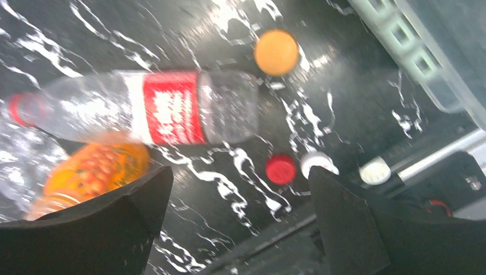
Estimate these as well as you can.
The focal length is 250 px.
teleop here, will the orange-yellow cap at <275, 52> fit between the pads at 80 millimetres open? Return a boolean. true
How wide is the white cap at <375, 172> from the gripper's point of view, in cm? 3.1 centimetres
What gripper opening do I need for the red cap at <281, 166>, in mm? About 32 millimetres.
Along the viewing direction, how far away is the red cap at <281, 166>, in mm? It's about 266 millimetres away.
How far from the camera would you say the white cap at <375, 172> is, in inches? That's 10.9 inches.
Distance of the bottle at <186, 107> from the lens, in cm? The camera is 19.3 centimetres from the bottle at <186, 107>.
